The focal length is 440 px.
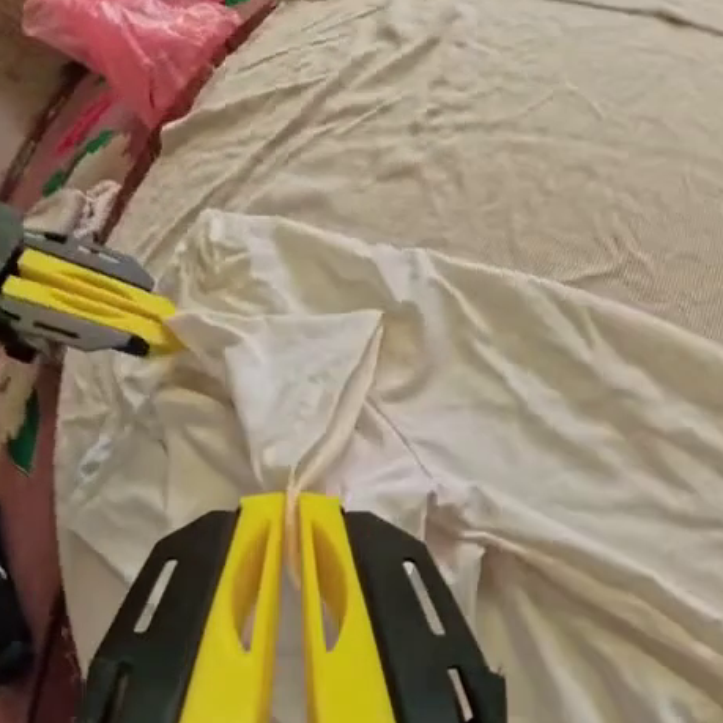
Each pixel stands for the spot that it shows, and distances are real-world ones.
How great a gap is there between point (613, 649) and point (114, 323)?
0.266 meters

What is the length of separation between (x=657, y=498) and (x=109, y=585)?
34.6 centimetres

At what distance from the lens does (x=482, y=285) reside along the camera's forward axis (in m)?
0.222

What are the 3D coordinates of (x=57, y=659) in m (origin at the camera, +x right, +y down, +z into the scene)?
(-0.370, 0.341, 0.365)

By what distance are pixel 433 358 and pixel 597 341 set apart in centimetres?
7.6

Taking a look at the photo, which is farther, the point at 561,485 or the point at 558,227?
the point at 558,227

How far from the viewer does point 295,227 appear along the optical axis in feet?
0.944

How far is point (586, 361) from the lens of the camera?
188mm

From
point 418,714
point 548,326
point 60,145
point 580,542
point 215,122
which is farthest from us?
point 60,145

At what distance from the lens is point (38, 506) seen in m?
0.479

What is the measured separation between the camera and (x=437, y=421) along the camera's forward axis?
0.206 m

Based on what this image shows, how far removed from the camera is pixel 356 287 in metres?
0.253

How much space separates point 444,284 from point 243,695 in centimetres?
20.9

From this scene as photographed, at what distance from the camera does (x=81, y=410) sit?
345 millimetres

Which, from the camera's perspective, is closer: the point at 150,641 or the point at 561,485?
the point at 150,641

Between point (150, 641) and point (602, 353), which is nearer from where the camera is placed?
point (150, 641)

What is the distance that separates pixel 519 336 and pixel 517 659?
0.460ft

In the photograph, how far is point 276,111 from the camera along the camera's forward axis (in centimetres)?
35.9

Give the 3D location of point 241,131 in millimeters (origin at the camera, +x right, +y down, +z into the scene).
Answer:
(-94, -208, 371)

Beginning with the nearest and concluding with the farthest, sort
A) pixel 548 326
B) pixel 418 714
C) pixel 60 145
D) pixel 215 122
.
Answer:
1. pixel 418 714
2. pixel 548 326
3. pixel 215 122
4. pixel 60 145

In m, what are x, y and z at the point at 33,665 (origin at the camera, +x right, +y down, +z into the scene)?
(-0.443, 0.384, 0.386)

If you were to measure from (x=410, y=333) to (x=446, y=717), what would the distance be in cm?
18.8

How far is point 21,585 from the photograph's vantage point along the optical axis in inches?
17.85
